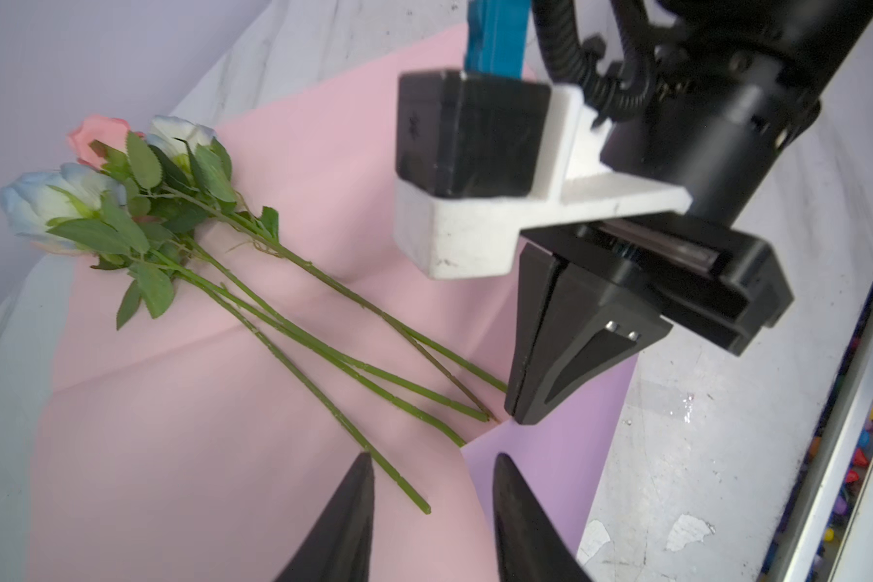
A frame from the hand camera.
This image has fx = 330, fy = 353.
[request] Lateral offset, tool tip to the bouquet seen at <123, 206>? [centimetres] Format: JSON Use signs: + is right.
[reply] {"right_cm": -30.9}
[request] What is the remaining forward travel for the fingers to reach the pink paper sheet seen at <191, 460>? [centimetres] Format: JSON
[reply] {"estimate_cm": 13.2}
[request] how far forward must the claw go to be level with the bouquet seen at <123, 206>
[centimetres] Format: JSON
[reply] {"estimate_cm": 27.2}
